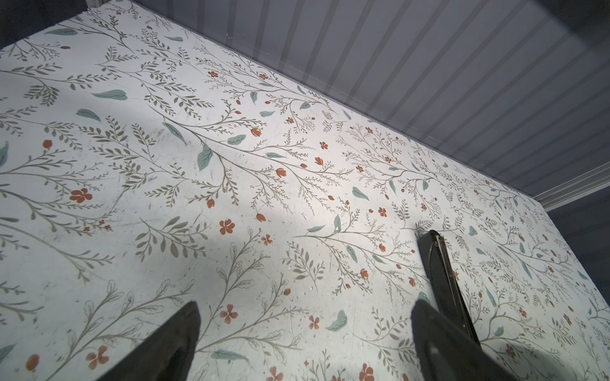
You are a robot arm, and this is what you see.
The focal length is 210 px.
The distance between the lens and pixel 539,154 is 57.0 cm.
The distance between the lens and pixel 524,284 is 39.3 cm.
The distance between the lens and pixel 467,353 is 6.5 cm.
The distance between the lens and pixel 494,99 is 47.8 cm.
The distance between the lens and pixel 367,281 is 26.6 cm.
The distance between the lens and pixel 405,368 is 22.8 cm.
